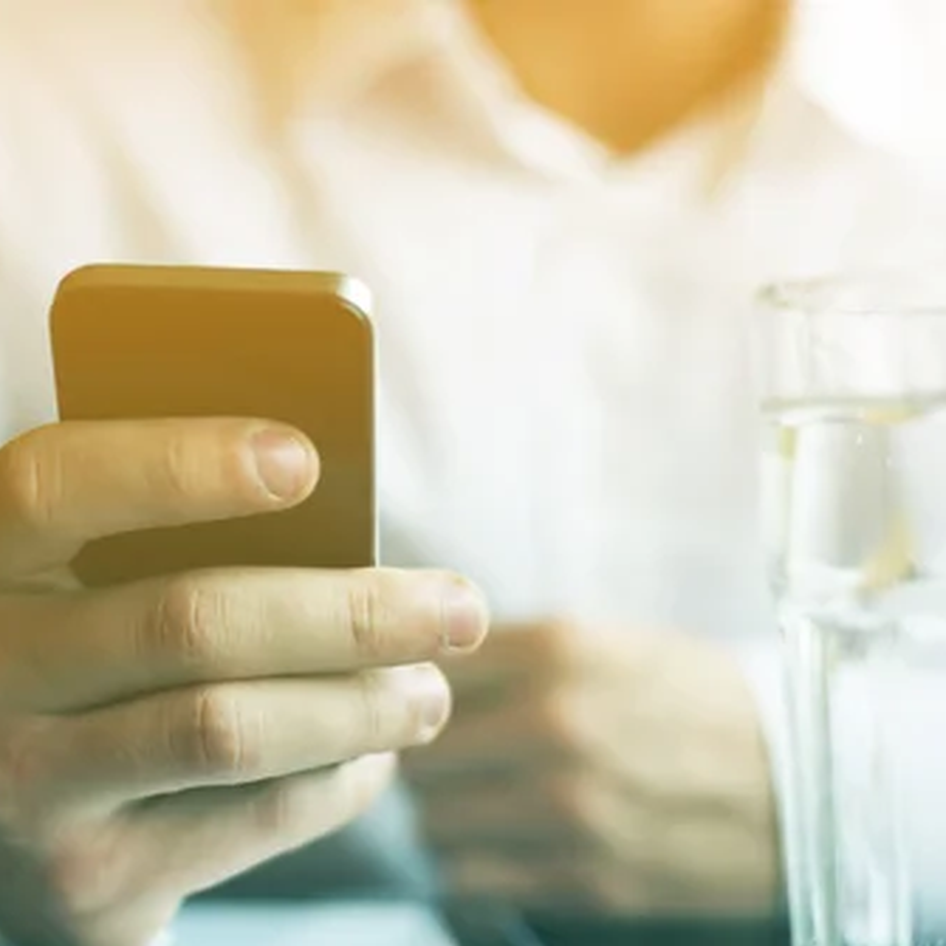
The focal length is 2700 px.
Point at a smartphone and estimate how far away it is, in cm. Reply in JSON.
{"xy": [227, 376], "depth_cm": 47.2}
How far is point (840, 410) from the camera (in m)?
0.45
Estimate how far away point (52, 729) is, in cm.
50.3
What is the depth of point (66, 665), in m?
0.49
